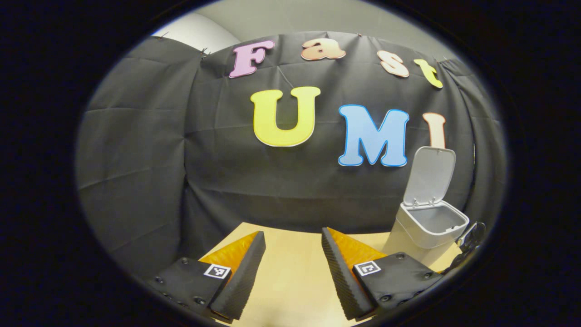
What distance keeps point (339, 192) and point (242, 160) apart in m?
0.559

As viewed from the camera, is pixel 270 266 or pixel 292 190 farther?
pixel 292 190

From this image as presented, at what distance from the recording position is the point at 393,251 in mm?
294

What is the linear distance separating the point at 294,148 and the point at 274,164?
0.140m

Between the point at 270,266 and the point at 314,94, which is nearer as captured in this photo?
the point at 270,266

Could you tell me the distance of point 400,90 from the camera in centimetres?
56.0

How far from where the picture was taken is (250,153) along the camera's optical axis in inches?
30.39

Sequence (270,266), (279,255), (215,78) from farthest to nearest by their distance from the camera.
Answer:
(215,78) > (279,255) > (270,266)

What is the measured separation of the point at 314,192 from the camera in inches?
28.68

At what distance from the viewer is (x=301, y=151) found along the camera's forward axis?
2.359 ft

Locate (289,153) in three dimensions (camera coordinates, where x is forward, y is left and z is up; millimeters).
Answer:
(732, -2, 74)

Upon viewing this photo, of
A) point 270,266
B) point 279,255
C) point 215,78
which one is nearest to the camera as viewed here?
point 270,266

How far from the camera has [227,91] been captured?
76.4cm

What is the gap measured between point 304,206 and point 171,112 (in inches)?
42.67

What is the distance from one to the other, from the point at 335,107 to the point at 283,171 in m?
0.470

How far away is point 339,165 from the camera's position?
0.690 metres

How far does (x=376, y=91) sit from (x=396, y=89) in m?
0.156

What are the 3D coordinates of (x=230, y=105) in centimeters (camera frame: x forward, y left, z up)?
(76.7, 36.2, 42.8)

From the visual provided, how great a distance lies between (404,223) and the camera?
288 millimetres

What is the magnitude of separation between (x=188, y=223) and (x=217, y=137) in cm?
75.6

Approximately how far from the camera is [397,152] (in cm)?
61.7

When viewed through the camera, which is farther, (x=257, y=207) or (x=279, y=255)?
(x=257, y=207)

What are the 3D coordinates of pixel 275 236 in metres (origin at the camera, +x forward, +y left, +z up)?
(0.662, 0.069, -0.404)
